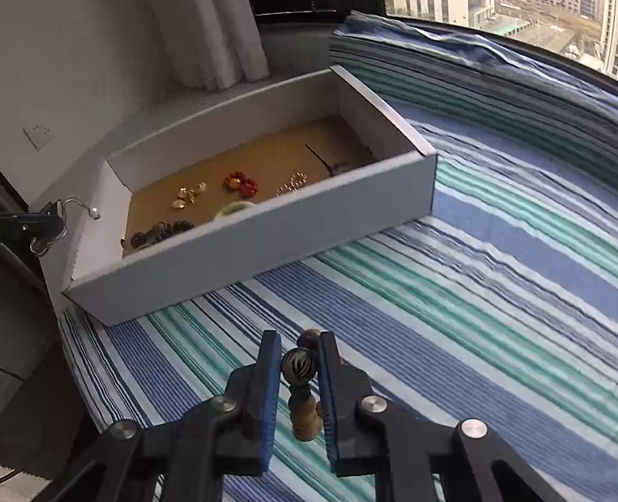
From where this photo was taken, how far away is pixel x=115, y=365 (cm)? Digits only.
35.4
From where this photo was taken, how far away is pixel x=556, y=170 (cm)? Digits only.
40.3
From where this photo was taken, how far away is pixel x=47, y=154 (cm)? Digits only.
68.7
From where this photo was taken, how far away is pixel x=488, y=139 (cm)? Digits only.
47.2
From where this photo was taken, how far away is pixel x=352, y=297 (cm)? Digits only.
35.7
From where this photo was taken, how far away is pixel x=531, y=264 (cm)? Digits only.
33.1
